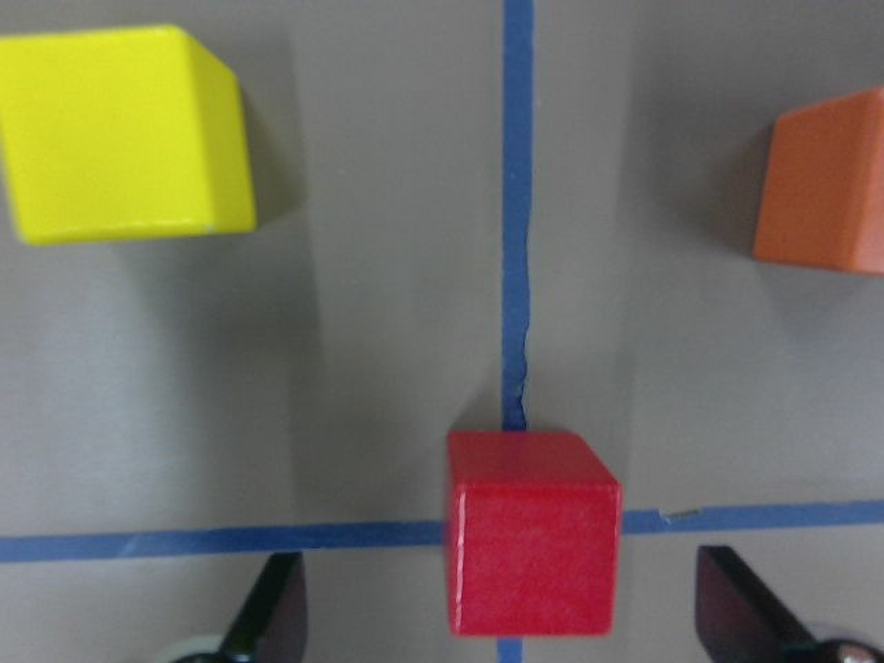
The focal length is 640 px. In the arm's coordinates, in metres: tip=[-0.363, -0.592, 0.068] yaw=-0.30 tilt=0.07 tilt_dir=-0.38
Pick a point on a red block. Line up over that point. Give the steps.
Red block: pixel (535, 500)
Spot straight below the gripper: (484, 526)
Error right in the picture: about 0.014 m
Error up in the picture: about 0.008 m
Picture right, in the arm's axes = (cos(yaw), sin(yaw)) = (cos(-0.30), sin(-0.30)) = (0.955, -0.296)
Picture up, in the arm's axes = (-sin(yaw), cos(yaw)) = (0.296, 0.955)
Move = error right * picture right + error up * picture up = 0.014 * (0.955, -0.296) + 0.008 * (0.296, 0.955) = (0.016, 0.003) m
New position = tip + move = (-0.363, -0.592) + (0.016, 0.003) = (-0.347, -0.589) m
Length of the move = sqrt(0.016^2 + 0.003^2) = 0.016 m
Lined up before the move (within 0.02 m)? 0.016 < 0.02, so yes
